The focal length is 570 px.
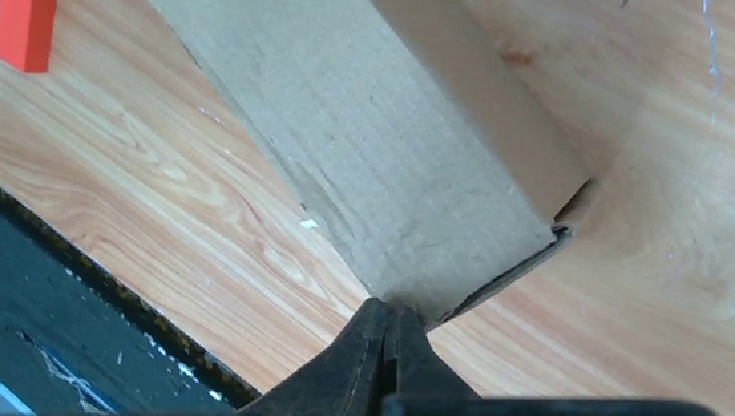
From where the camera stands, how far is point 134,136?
30.7cm

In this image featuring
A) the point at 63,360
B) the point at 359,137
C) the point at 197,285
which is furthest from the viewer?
the point at 63,360

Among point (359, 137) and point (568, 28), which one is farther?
point (568, 28)

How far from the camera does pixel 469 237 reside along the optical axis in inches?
5.30

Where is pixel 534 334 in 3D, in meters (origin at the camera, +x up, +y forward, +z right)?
(-0.052, 0.226, 0.069)

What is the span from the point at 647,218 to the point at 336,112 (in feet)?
0.408

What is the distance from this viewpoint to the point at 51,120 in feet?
1.098

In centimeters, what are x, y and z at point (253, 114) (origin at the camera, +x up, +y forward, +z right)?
(2.4, 15.5, -3.0)

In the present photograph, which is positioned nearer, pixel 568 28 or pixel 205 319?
pixel 568 28

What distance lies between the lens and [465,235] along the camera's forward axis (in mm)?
135

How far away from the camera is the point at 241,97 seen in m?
0.156

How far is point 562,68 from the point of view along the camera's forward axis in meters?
0.205

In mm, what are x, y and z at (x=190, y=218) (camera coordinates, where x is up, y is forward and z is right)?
(-6, 300, -90)

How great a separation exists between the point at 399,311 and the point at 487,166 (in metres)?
0.039

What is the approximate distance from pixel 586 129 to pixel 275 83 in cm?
11.6

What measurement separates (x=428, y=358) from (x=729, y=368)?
0.514ft

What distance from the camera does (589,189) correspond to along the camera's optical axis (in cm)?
20.7

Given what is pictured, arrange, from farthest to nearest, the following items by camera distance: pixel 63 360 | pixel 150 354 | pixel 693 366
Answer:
1. pixel 63 360
2. pixel 150 354
3. pixel 693 366

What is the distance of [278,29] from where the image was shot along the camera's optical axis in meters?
0.149

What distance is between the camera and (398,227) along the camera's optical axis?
0.142 metres

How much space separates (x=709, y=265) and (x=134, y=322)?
0.299 m

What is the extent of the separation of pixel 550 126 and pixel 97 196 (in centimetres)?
25.1

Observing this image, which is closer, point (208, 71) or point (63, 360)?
point (208, 71)
